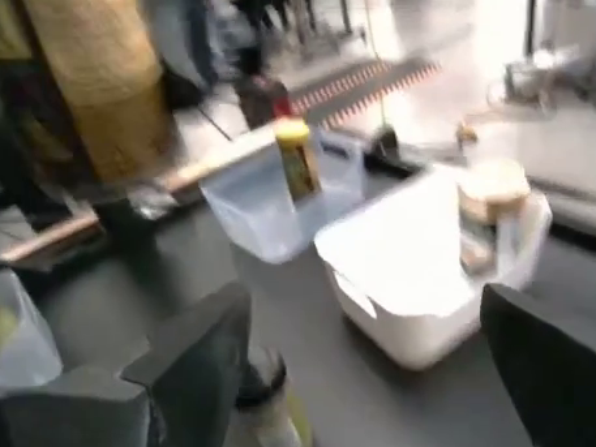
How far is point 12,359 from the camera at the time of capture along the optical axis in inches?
16.91

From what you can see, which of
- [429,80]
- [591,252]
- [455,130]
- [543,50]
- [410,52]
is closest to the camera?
[591,252]

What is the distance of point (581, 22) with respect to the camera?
2.68m

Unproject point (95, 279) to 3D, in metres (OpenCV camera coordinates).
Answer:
(-0.284, 0.080, 0.623)

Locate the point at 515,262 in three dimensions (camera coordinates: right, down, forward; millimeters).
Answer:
(201, 36, 375)

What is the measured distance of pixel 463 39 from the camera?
425.6 cm

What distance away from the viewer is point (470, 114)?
2.92 m

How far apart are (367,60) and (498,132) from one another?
2099 millimetres

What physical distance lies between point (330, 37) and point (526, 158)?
336.2cm

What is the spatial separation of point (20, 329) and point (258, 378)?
0.29 meters

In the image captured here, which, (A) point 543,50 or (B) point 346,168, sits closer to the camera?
(B) point 346,168

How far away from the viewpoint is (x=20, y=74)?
0.465 feet

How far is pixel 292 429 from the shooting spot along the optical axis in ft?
0.99

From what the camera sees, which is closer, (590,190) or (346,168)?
(346,168)

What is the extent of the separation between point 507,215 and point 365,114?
314.7cm

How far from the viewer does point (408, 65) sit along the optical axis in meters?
3.97

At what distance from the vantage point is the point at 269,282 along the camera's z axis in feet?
1.72

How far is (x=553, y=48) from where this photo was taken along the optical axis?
2.92 meters

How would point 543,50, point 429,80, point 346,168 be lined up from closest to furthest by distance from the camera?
point 346,168
point 543,50
point 429,80

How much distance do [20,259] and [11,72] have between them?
2.139 feet

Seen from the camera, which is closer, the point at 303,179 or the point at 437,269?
the point at 437,269

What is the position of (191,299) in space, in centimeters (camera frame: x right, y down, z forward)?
(-13.0, 9.3, 53.5)

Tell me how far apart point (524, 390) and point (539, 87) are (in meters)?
3.44
